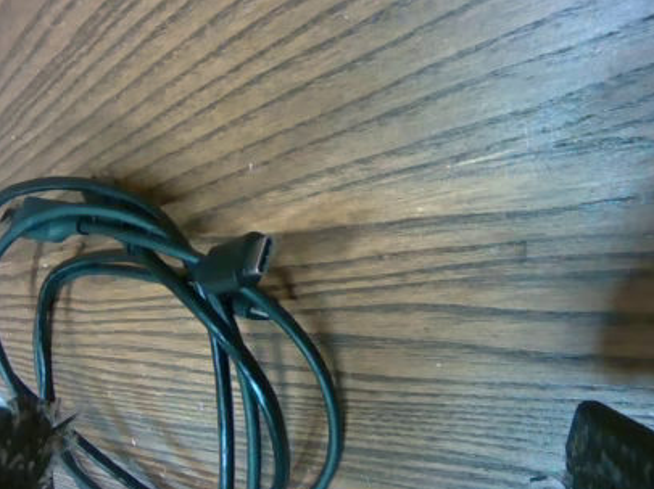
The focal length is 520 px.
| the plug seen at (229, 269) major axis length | 2.4 centimetres |
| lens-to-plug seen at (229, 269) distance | 14.0 centimetres |
